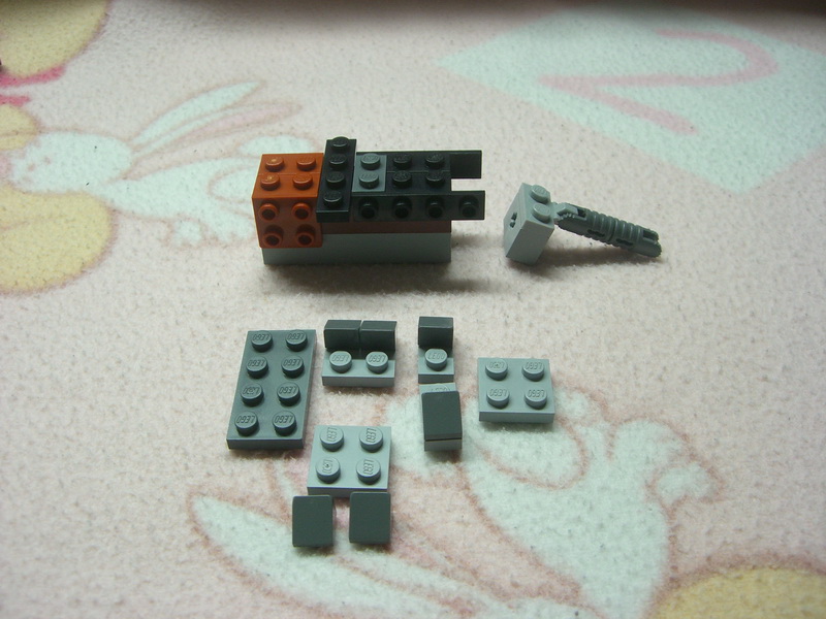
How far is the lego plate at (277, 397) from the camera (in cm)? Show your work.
Edge pixels: (279, 330), (264, 450)
True size ≈ 2.7 cm
Apparent size = √((279 − 264)² + (450 − 330)²) = 121 px
Focal length ≈ 910 px
Depth = focal length × true size ÷ apparent size = 910 × 2.7 ÷ 121 = 20.3 cm
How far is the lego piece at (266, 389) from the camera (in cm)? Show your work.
Edge pixels: (279, 330), (264, 450)
True size ≈ 2.7 cm
Apparent size = √((279 − 264)² + (450 − 330)²) = 121 px
Depth = focal length × true size ÷ apparent size = 910 × 2.7 ÷ 121 = 20.3 cm
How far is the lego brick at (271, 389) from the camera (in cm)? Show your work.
Edge pixels: (279, 330), (264, 450)
True size ≈ 2.7 cm
Apparent size = √((279 − 264)² + (450 − 330)²) = 121 px
Depth = focal length × true size ÷ apparent size = 910 × 2.7 ÷ 121 = 20.3 cm
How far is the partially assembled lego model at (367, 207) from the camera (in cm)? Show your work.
Edge pixels: (251, 202), (484, 199)
True size ≈ 6.0 cm
Apparent size = √((484 − 251)² + (202 − 199)²) = 233 px
Depth = focal length × true size ÷ apparent size = 910 × 6.0 ÷ 233 = 23.4 cm
